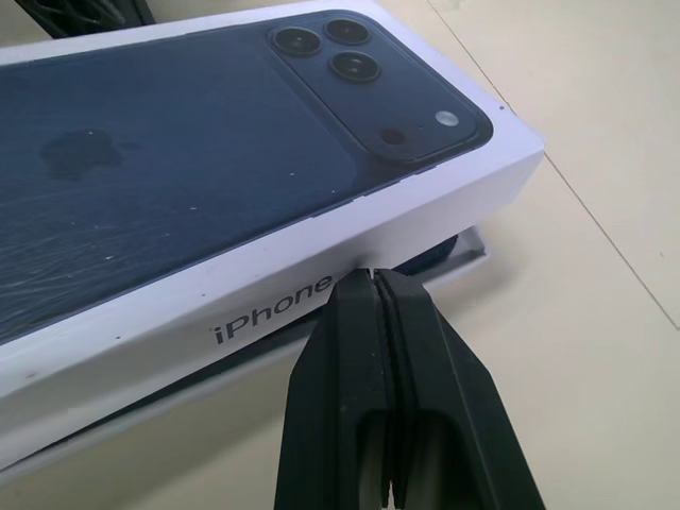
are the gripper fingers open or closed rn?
Closed, or nearly so
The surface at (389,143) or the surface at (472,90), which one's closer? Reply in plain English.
It's the surface at (389,143).
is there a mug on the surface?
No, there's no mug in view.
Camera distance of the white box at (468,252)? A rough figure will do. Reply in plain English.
Roughly 17 cm.
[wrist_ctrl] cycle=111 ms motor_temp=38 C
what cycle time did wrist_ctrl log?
111 ms
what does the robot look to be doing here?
It seems to be lifting the lid off an iPhone box.
